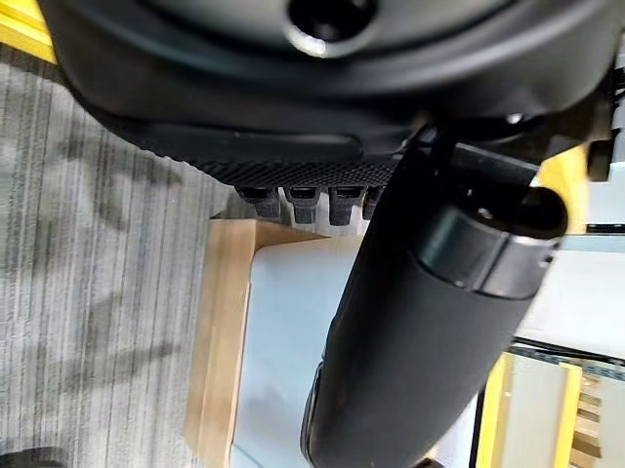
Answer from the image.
**For this image, determine the depth of the spot at (360, 321).**
7.2 centimetres

**Compare the depth of the spot at (405, 260) and the spot at (227, 273). Which is farther?**
the spot at (227, 273)

**Determine whether the spot at (14, 256) is positioned at a distance of less than 90 centimetres from the camera. Write 1 for yes and 0 for no.**
1

**The spot at (117, 234) is how far from the camera?**
57.8 centimetres

